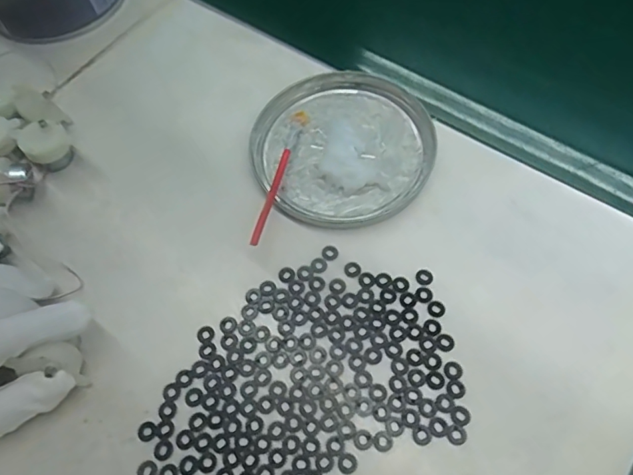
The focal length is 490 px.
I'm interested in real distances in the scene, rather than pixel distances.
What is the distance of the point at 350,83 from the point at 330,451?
0.876 feet

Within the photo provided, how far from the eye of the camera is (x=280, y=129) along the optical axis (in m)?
0.37

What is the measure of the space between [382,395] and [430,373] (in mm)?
31

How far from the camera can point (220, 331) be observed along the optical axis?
0.30 metres

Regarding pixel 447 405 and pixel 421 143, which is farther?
pixel 421 143

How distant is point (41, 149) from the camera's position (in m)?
0.34

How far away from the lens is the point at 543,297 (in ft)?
0.99

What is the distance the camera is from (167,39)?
0.39 m

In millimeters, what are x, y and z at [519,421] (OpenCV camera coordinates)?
(111, 101, 268)

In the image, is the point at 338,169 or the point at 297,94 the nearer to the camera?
the point at 338,169

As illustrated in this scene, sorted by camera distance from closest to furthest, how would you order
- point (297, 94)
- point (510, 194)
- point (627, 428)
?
point (627, 428), point (510, 194), point (297, 94)

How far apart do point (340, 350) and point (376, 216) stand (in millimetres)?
96

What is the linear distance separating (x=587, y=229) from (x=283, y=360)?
0.21m

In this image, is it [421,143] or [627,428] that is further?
[421,143]

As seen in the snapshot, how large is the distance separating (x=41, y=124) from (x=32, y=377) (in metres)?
0.18

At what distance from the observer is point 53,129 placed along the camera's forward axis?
352 millimetres

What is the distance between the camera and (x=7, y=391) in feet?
0.87

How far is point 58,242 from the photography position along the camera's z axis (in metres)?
0.33

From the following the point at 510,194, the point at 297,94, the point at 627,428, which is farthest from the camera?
the point at 297,94

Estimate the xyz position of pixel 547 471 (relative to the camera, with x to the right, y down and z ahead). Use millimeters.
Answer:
(121, 123, 256)

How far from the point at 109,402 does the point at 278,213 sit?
0.508ft

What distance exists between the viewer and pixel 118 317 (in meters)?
0.31

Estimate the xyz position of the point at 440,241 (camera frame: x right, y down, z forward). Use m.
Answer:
(0.081, 0.002, 0.321)
